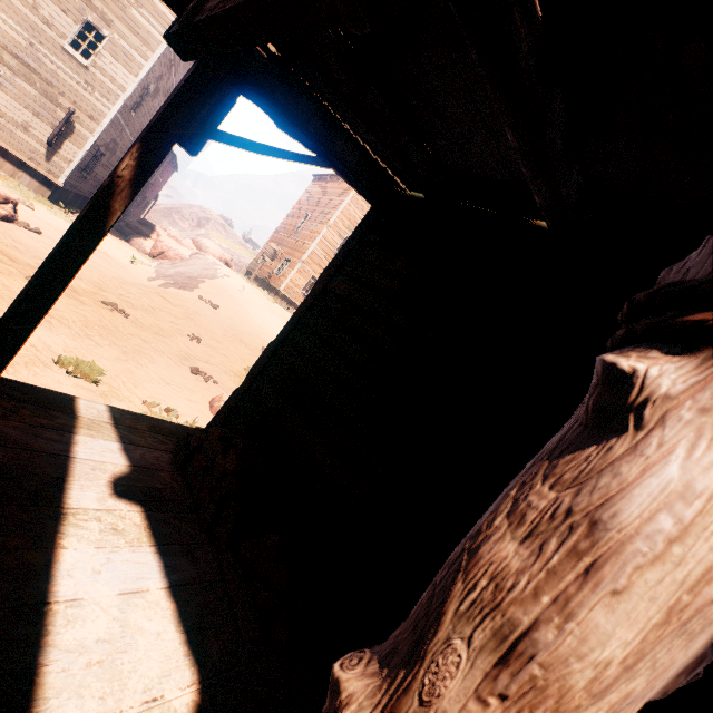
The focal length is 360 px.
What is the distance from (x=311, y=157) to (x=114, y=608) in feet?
10.9

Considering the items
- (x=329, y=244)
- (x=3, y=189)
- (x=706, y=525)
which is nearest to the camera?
(x=706, y=525)

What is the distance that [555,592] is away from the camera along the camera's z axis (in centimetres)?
41

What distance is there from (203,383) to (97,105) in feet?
51.3

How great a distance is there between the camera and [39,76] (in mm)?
14539

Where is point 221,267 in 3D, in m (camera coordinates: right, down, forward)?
(-7.27, -4.76, 19.16)

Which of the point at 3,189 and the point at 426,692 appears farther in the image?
the point at 3,189

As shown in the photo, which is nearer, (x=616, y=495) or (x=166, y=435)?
(x=616, y=495)

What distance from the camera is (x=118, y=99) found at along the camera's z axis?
1572cm

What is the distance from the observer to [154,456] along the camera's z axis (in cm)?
272

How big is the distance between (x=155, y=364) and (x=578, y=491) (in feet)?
27.0

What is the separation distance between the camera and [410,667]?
496 mm

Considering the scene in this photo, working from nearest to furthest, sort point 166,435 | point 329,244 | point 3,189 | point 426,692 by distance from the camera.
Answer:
point 426,692
point 166,435
point 3,189
point 329,244

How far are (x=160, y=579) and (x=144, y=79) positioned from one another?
2167cm

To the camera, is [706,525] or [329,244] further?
[329,244]

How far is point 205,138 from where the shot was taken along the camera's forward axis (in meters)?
2.57

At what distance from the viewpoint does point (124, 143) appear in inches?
774

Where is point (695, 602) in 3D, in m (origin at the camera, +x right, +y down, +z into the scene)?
(0.35, 0.26, 0.37)

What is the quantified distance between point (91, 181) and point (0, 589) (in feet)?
79.4

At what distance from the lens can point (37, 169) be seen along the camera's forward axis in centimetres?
1524

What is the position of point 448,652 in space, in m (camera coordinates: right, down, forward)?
(0.12, 0.38, 0.46)

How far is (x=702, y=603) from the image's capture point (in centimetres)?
37

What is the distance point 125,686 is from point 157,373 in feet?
21.5
